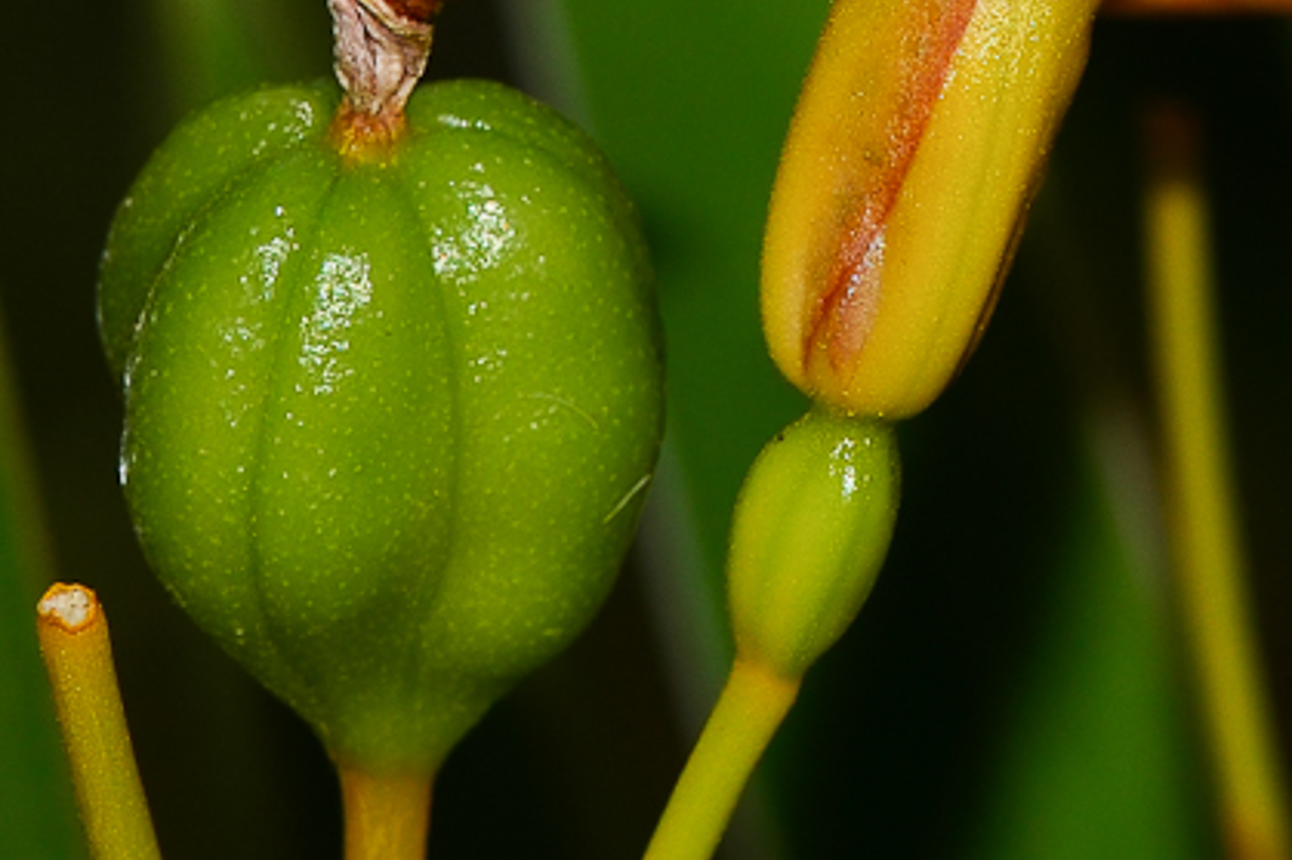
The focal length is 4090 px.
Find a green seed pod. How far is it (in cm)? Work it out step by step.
Pixel: (383, 396)
Edges: (328, 87), (414, 765)
Size in the image = √((414 - 328)² + (765 - 87)²) = 683 px
Physical size ≈ 2.2 cm
Distance = focal length · physical size / size in the image = 4090 · 2.2 / 683 = 13.2 cm
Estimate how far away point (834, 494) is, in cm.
13.3
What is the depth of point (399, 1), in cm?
12.9
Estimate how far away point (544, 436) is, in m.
0.130
